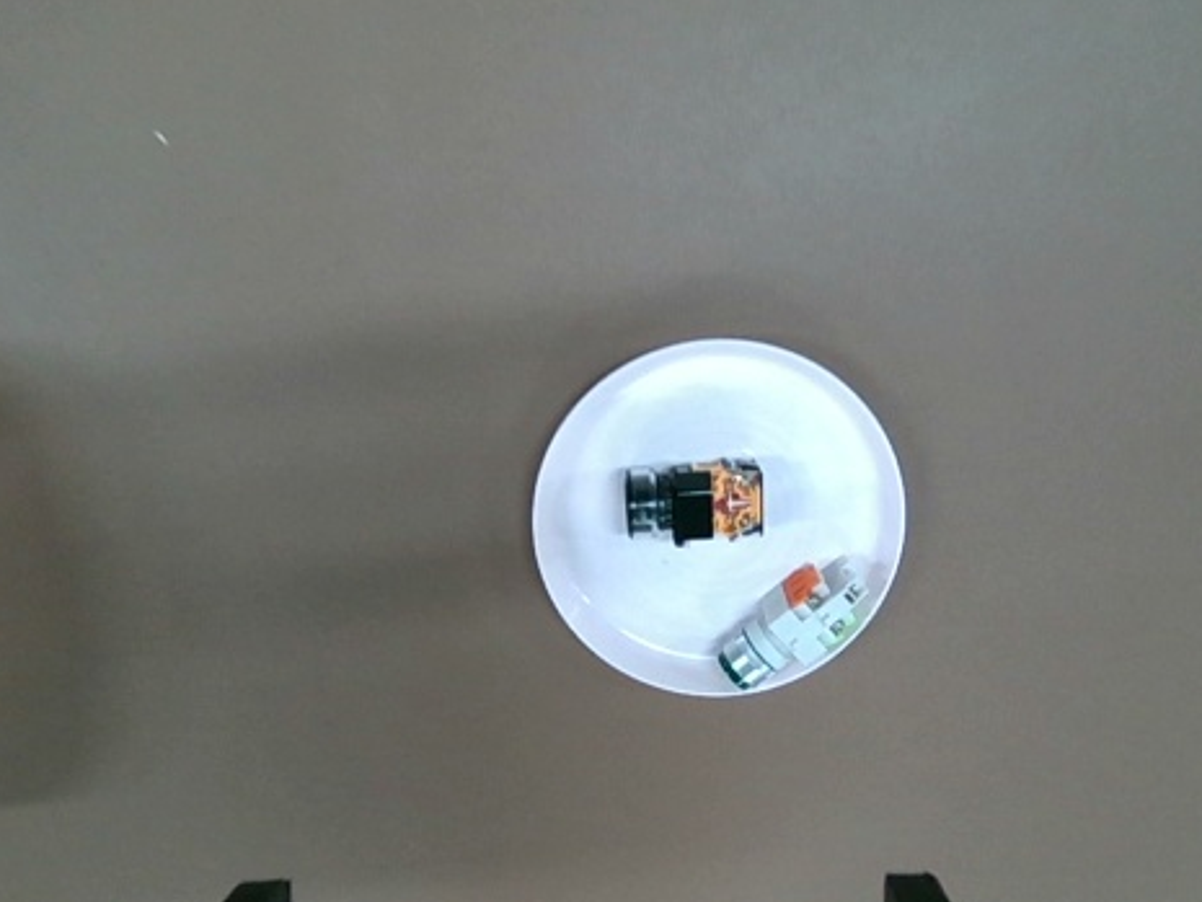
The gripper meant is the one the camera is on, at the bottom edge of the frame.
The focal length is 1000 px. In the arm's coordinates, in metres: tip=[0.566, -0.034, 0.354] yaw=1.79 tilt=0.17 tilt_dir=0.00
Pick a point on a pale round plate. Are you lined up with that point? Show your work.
Pale round plate: pixel (652, 606)
Going straight down, the gripper lands at: (650, 455)
Offset right in the picture: about 0.001 m
Offset up in the picture: about -0.080 m
Picture right, in the arm's axes = (cos(yaw), sin(yaw)) = (cos(1.79), sin(1.79)) = (-0.217, 0.976)
Picture up, in the arm's axes = (-sin(yaw), cos(yaw)) = (-0.976, -0.217)
Move = offset right * picture right + offset up * picture up = 0.001 * (-0.217, 0.976) + (-0.080) * (-0.976, -0.217) = (0.078, 0.018) m
Goal = tip + move = (0.566, -0.034) + (0.078, 0.018) = (0.644, -0.016) m
Distance to move = sqrt(0.078^2 + 0.018^2) = 0.080 m
Lined up (within 0.02 m)? 0.080 >= 0.02, so no
